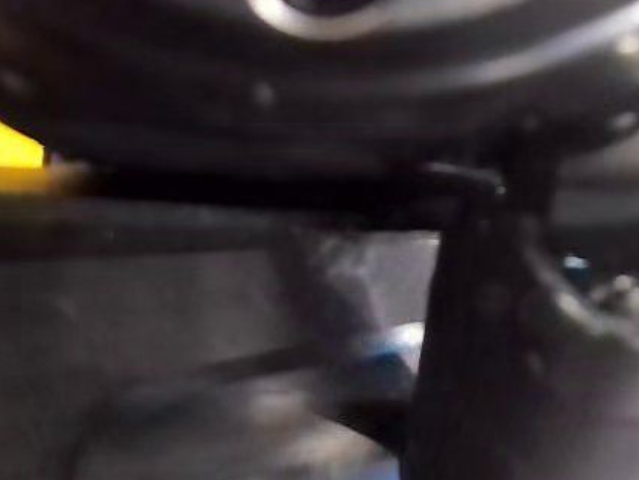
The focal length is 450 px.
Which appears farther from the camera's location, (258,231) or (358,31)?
(258,231)

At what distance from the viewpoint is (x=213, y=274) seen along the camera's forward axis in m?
0.073

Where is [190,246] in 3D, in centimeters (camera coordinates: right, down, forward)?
(-2.0, 0.1, 7.2)

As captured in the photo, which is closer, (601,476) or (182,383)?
(601,476)

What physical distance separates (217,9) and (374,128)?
0.021m

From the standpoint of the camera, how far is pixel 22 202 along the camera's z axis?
67 mm

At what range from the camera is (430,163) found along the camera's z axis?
0.061 metres

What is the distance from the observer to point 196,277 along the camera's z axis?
0.073 metres

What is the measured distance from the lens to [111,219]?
69 millimetres

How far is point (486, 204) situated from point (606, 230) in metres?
0.013

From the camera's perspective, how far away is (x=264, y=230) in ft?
0.243

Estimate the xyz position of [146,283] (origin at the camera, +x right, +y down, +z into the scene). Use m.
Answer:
(-0.027, 0.007, 0.072)

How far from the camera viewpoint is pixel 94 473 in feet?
0.270

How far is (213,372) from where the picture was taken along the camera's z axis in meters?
0.078

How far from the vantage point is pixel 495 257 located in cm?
5.3

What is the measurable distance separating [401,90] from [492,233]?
0.019m

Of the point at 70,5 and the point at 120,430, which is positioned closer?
the point at 70,5

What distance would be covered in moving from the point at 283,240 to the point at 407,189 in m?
0.021

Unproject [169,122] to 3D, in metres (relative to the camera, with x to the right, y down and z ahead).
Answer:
(-0.019, -0.014, 0.059)

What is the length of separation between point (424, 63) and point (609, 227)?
0.091 ft

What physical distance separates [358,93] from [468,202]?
2.0 cm
